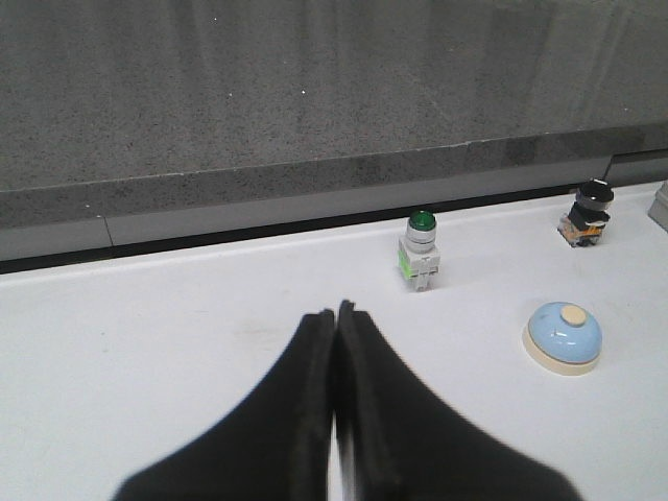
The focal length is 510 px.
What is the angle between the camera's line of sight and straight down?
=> 48°
